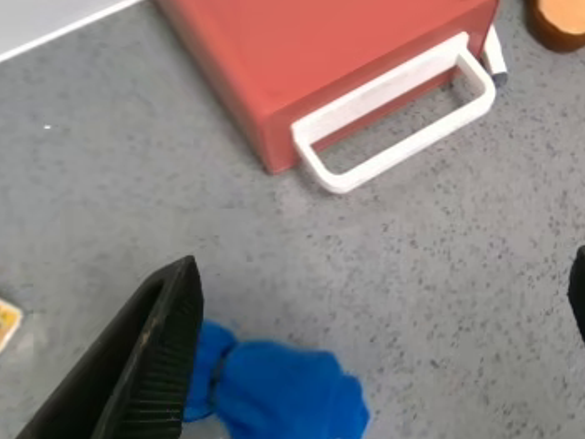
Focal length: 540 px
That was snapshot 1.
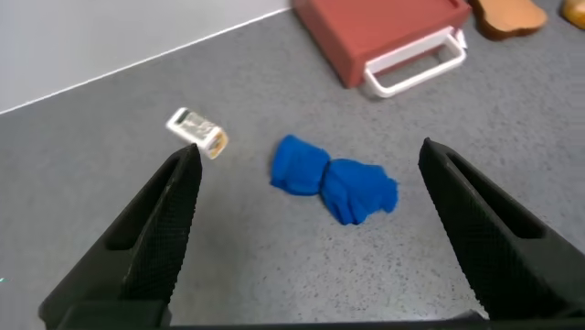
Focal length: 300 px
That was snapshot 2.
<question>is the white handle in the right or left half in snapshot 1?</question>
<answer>right</answer>
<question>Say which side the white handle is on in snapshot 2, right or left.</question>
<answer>right</answer>
